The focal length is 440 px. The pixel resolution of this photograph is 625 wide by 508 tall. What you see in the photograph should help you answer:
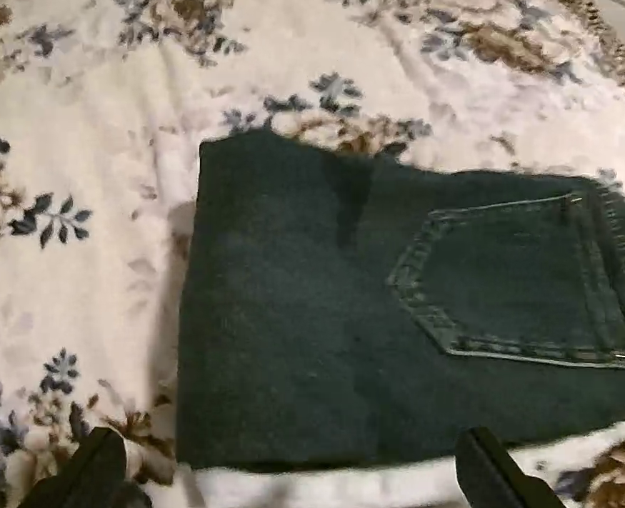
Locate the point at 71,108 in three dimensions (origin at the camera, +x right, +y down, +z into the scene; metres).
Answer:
(-0.252, -0.162, 0.398)

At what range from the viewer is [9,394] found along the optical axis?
24.6cm

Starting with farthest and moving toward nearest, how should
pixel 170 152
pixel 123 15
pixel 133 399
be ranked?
pixel 123 15
pixel 170 152
pixel 133 399

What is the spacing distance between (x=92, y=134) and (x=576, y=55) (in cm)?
80.2

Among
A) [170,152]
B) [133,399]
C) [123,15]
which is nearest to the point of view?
[133,399]

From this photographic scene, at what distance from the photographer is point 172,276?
1.009 feet

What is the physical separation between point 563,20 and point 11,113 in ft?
3.299

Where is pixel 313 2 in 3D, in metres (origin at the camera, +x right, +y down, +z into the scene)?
(0.006, -0.391, 0.598)

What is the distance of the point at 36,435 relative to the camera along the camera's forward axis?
235mm

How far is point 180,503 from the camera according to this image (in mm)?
230

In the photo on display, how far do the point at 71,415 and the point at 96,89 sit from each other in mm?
349

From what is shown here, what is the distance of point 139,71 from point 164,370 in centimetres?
35.5

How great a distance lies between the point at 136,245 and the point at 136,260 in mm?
13

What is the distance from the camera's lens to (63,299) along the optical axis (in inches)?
11.33

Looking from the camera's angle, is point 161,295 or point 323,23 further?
point 323,23

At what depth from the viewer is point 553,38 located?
26.41 inches

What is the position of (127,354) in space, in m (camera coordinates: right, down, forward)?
(-0.126, 0.066, 0.274)

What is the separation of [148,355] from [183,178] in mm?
157

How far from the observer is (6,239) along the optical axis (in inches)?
12.10

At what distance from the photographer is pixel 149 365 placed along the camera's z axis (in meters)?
0.271

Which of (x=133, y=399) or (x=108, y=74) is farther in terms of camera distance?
(x=108, y=74)

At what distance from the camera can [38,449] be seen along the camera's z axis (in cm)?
23.1
